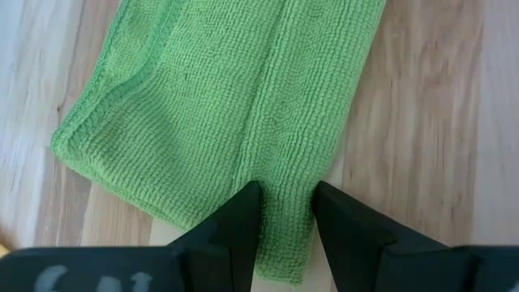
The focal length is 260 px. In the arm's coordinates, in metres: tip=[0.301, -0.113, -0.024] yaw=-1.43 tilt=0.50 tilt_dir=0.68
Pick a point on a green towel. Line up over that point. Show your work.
Green towel: pixel (209, 110)
Spot straight below the gripper: (286, 194)
Offset right in the image: about -0.030 m
Offset up in the image: about 0.035 m
Image right, in the arm's axes = (cos(yaw), sin(yaw)) = (cos(-1.43), sin(-1.43)) = (0.140, -0.990)
Image up, in the arm's axes = (-sin(yaw), cos(yaw)) = (0.990, 0.140)
Move = offset right * image right + offset up * image up = -0.030 * (0.140, -0.990) + 0.035 * (0.990, 0.140) = (0.030, 0.035) m
Goal = tip + move = (0.301, -0.113) + (0.030, 0.035) = (0.331, -0.078) m
Distance to move = sqrt(0.030^2 + 0.035^2) = 0.046 m
Lined up already (within 0.02 m)? 0.046 >= 0.02, so no
